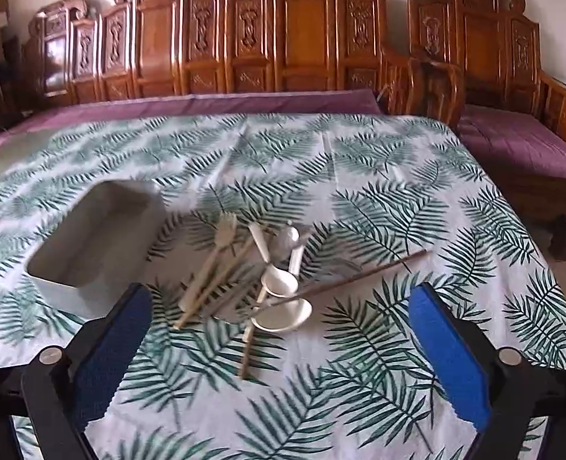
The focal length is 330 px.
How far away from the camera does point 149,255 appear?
0.396m

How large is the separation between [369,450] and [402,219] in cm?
31.2

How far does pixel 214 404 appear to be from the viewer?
0.250 metres

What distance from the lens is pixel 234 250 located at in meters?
0.406

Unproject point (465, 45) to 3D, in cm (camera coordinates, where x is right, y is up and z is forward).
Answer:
(80.9, 78.4, 111.5)

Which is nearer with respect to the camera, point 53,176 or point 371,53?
point 53,176

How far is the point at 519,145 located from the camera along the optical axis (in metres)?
0.838

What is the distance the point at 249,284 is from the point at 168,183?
0.273m

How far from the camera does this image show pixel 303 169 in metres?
0.558

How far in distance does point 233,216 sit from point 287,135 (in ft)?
0.983

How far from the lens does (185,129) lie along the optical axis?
72.8 cm

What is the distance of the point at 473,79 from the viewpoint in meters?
1.165

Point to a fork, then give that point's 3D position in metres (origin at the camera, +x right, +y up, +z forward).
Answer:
(213, 259), at (-0.082, -0.036, 0.386)

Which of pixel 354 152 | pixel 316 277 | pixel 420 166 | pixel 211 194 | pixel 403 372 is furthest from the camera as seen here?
pixel 354 152

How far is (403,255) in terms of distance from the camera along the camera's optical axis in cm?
38.4

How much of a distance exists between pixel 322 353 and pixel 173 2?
155.7 centimetres

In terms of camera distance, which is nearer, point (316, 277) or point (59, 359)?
point (59, 359)

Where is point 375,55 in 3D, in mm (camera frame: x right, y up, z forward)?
(397, 726, 1207)
